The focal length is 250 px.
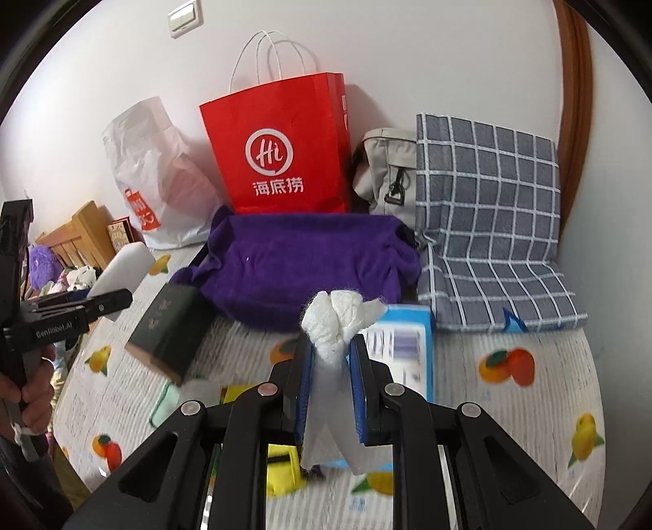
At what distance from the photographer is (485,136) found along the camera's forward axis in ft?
0.873

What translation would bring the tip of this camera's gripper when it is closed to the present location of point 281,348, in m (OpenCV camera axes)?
(-0.061, 0.050, 0.164)

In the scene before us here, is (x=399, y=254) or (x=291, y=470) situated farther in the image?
(x=399, y=254)

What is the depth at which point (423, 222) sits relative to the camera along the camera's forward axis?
1.066 feet

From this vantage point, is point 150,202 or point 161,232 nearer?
point 150,202

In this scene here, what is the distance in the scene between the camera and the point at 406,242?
35.0cm

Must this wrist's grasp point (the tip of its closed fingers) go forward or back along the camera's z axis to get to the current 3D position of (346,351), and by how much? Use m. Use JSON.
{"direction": "back", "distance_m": 0.019}

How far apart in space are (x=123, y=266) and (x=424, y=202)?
359 millimetres

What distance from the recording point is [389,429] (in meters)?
0.062

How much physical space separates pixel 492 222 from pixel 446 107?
0.243 metres

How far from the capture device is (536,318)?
0.238 m

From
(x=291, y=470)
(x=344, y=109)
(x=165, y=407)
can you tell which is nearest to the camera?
(x=291, y=470)

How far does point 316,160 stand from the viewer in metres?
0.367

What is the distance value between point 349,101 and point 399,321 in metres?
0.401

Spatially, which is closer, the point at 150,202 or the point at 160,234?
the point at 150,202

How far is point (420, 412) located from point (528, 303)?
0.302 m

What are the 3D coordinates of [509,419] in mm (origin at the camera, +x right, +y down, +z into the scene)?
(192, 152, 186)

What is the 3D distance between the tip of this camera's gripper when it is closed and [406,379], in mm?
100

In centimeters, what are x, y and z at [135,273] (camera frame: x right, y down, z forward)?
(-18.9, -0.4, 18.9)

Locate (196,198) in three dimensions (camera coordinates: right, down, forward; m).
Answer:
(-0.262, -0.154, 0.423)

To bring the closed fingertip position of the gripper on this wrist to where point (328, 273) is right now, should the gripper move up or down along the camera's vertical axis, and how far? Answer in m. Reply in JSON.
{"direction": "up", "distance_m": 0.042}

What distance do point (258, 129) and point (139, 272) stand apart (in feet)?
0.924

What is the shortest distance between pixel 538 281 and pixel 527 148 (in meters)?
0.206

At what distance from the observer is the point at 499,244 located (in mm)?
323

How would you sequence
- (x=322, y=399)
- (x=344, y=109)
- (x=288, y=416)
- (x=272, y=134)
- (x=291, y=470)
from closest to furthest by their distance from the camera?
(x=288, y=416) → (x=322, y=399) → (x=291, y=470) → (x=272, y=134) → (x=344, y=109)

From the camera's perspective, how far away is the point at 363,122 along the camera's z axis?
41.1 cm

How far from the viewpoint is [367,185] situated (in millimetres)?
405
